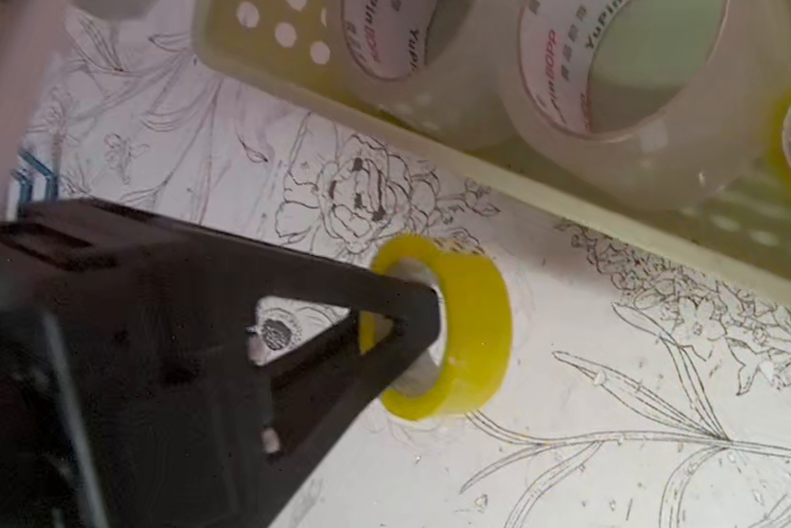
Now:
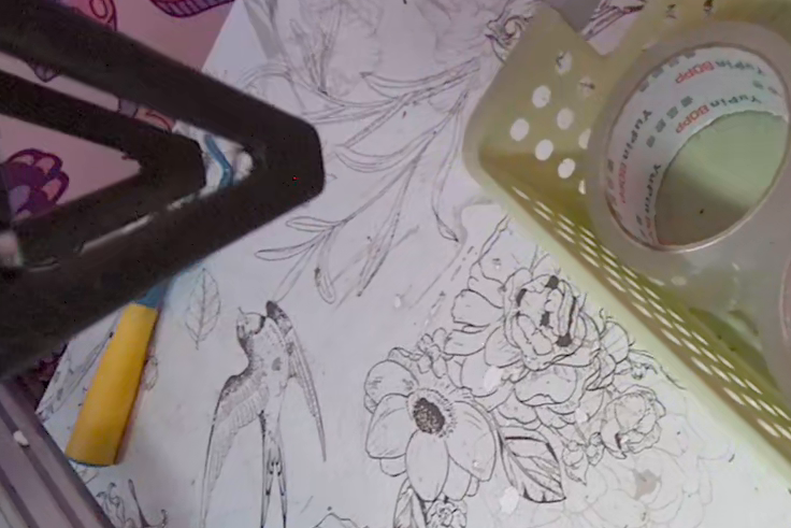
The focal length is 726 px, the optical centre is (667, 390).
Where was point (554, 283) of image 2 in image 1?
[358, 165]
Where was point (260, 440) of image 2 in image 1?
hidden
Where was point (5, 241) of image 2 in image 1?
moved
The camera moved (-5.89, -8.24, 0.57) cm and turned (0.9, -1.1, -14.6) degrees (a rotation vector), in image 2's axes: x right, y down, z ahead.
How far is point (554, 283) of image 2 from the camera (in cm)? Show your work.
Match in image 1: (358, 165)
Lens distortion: small, but non-square pixels can throw off triangulation
Depth by eye ≈ 35.3 cm
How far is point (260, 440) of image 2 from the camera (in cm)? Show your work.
Match in image 1: hidden, so can't triangulate
Depth by eye ≈ 42.2 cm
